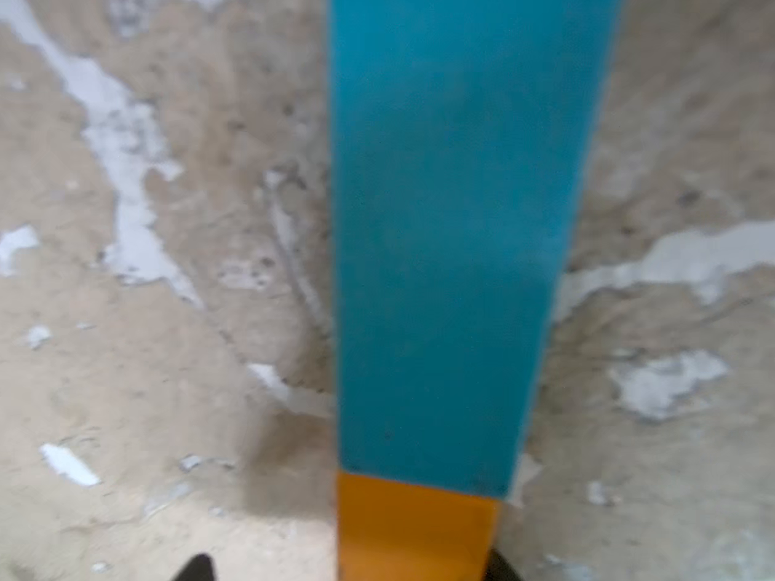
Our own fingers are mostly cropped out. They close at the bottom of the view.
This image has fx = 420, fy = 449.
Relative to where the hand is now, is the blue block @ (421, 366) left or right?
right
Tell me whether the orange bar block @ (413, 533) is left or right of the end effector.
right
